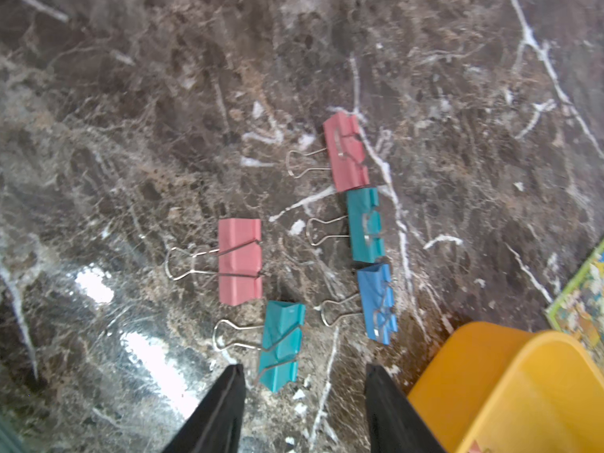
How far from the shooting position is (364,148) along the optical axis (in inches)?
8.39

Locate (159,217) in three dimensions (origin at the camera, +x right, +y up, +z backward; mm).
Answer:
(-90, 5, -170)

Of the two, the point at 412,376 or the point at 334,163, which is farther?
the point at 412,376

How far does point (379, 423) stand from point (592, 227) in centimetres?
37.1

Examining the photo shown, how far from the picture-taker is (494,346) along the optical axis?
0.611 ft

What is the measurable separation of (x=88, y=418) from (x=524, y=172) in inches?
15.60

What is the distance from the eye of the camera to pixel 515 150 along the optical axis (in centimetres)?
26.1

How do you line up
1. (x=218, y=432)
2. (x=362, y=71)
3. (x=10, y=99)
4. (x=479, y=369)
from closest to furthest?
(x=218, y=432)
(x=10, y=99)
(x=479, y=369)
(x=362, y=71)

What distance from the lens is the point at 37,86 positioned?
0.153 meters

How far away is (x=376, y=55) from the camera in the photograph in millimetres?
217

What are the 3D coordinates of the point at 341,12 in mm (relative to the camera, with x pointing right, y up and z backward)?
(31, 156, -209)

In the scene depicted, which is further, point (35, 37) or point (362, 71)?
point (362, 71)

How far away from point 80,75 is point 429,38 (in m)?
0.263

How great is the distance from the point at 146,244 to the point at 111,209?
27 mm

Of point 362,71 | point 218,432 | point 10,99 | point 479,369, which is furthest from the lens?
point 362,71

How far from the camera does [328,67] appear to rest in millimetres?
205

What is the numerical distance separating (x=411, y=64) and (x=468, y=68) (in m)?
0.064

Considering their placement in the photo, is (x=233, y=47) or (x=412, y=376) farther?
(x=412, y=376)

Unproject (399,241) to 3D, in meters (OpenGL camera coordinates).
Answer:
(0.081, -0.012, -0.221)

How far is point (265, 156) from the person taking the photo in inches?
7.48

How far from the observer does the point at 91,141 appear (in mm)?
160

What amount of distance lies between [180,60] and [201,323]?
0.162 m

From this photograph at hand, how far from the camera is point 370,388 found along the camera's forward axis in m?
0.095
